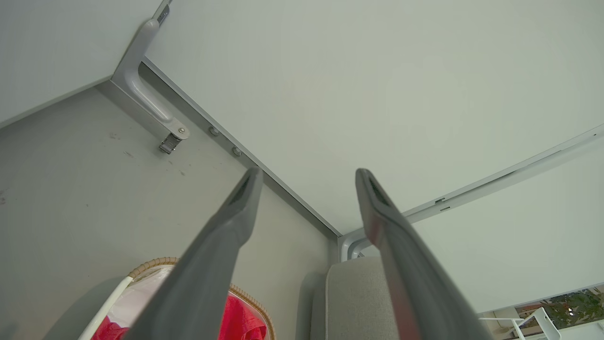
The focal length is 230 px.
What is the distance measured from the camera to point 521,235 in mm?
861

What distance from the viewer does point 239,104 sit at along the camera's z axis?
0.652m

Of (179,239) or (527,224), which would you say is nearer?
(179,239)

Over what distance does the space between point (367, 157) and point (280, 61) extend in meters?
0.384

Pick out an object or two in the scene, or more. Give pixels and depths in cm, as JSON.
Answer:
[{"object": "basket", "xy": [141, 268], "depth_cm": 31.3}]

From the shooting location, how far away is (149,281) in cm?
34.4

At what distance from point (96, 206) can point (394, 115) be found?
28.29 inches

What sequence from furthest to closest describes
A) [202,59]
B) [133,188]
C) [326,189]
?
1. [326,189]
2. [202,59]
3. [133,188]

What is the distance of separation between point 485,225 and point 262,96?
37.01 inches

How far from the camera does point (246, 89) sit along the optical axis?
62.5 centimetres

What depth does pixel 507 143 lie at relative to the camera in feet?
2.123

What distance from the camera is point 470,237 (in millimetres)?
901

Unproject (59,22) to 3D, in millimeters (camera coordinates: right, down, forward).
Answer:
(-304, -176, 264)

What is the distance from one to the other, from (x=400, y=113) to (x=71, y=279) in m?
0.776

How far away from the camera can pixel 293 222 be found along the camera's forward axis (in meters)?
0.885

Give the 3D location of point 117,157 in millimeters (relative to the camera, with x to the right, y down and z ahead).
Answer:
(-413, -11, 501)

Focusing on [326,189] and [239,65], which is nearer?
[239,65]

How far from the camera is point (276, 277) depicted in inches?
27.06
